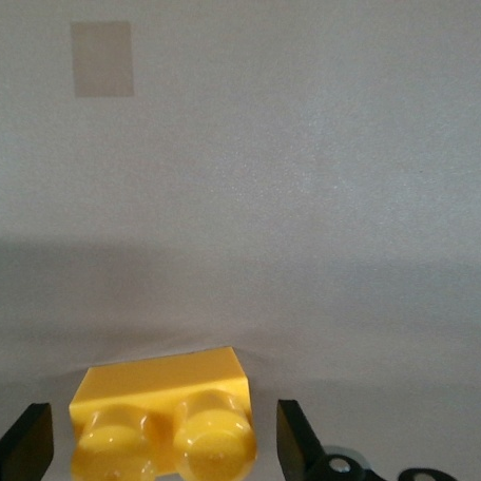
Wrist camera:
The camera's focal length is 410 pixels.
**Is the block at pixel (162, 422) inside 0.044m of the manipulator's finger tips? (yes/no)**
yes

